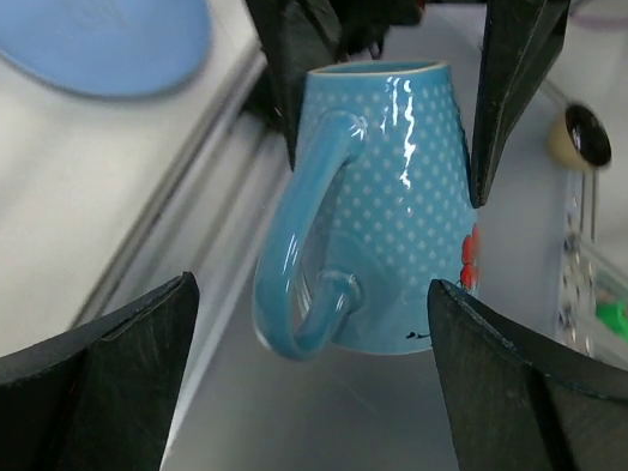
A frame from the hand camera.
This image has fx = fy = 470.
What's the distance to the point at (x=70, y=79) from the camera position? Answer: Close to 38.1 centimeters.
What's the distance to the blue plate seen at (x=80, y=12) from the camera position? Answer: Close to 40.6 centimeters.
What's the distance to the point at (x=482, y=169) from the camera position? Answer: Close to 16.8 centimeters.
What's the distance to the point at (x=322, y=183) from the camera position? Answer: Close to 15.3 centimeters.
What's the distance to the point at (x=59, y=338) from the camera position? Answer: Close to 9.7 centimeters.
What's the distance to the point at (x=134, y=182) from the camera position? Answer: Close to 39.2 centimeters.
